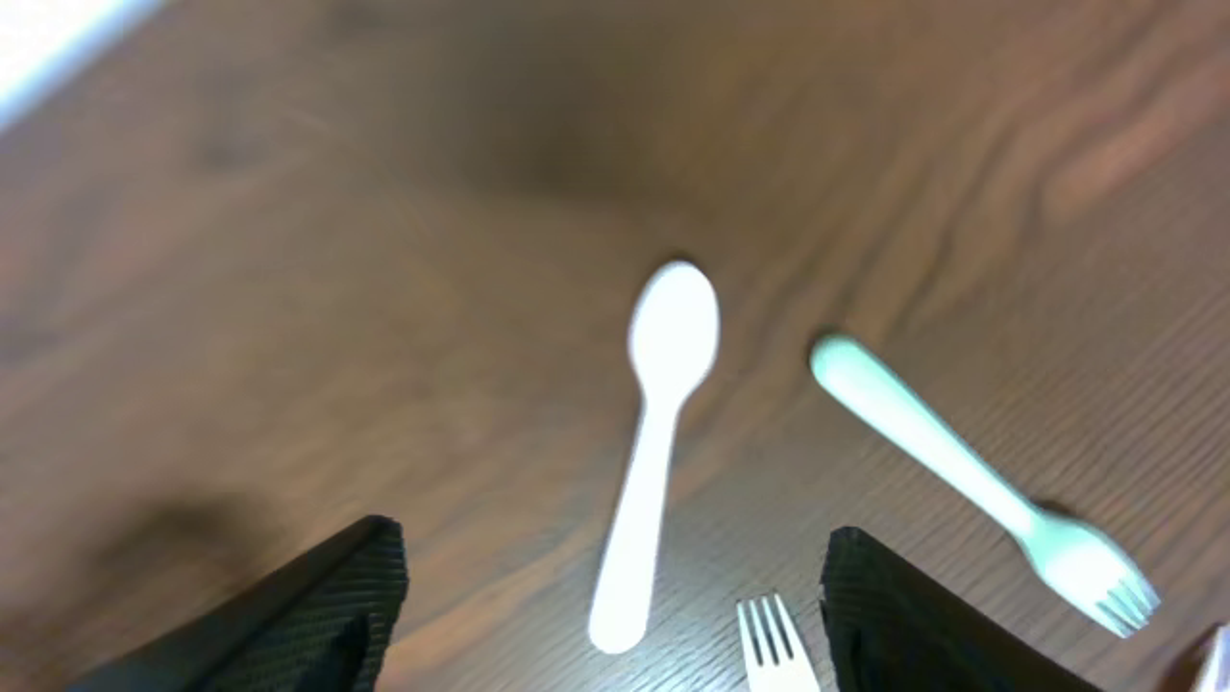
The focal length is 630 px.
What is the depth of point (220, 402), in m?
0.285
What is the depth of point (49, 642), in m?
0.287
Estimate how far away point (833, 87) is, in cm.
26.1
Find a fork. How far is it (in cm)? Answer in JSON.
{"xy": [1082, 566], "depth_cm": 23.3}
